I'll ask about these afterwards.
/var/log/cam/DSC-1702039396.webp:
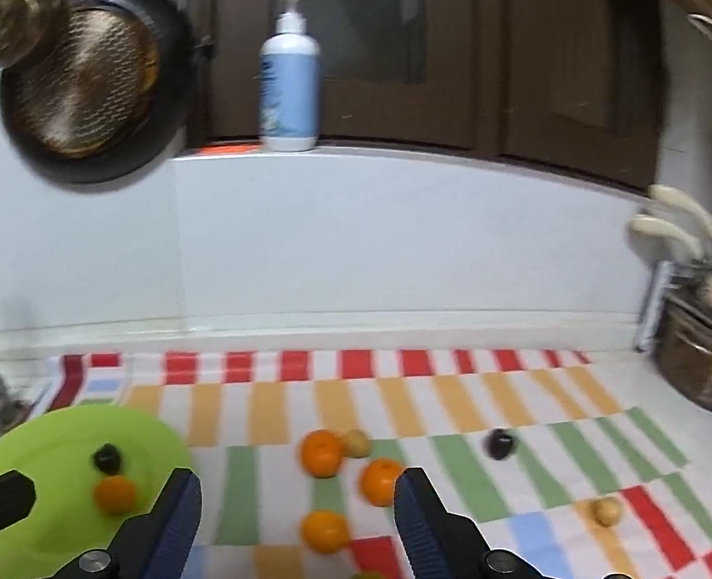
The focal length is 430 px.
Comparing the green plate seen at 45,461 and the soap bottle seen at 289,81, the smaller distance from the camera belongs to the green plate.
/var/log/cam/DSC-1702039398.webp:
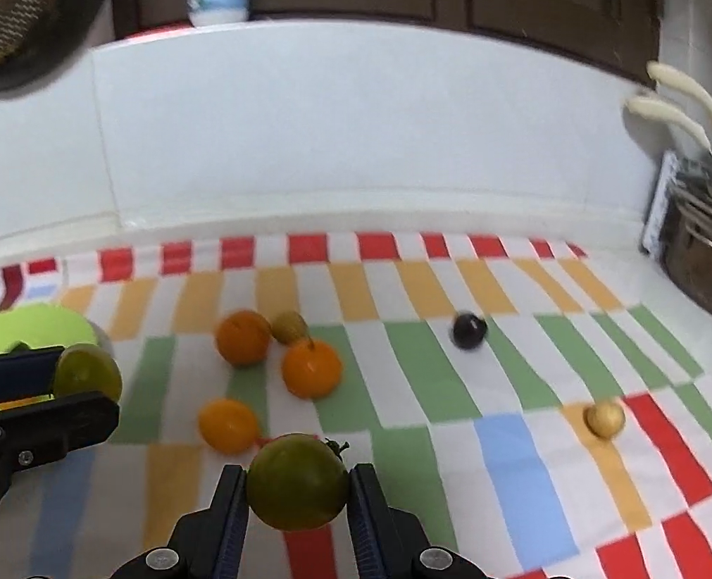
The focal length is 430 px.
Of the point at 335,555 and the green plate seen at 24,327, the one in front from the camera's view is the point at 335,555.
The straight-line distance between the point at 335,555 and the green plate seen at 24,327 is 332 mm.
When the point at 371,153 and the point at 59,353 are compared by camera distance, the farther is the point at 371,153.
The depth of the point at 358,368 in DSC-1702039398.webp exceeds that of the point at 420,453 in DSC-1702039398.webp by 64 mm.
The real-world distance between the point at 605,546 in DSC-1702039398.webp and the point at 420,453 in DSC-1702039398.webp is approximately 130 mm.
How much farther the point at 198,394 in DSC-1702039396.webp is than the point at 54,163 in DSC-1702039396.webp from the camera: 86 mm.
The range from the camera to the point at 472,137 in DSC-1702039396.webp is 551 mm.
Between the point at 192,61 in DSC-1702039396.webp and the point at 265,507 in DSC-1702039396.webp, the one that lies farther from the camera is the point at 192,61 in DSC-1702039396.webp.
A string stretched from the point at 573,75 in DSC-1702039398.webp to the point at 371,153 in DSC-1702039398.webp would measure 281 mm.
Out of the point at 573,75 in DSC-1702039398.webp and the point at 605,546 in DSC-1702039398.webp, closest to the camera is the point at 605,546 in DSC-1702039398.webp.
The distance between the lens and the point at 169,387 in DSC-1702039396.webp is 448 mm.
